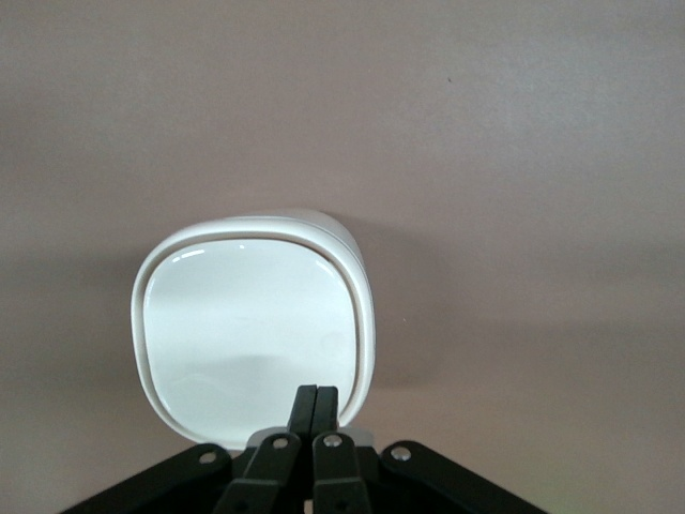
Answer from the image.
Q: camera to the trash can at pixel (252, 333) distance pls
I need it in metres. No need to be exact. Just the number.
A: 0.21
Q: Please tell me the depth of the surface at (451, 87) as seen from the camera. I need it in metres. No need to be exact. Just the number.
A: 0.31
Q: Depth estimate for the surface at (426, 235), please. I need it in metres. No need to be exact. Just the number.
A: 0.33
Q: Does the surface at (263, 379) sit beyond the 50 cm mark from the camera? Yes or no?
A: No.
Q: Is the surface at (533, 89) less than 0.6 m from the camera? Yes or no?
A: Yes.
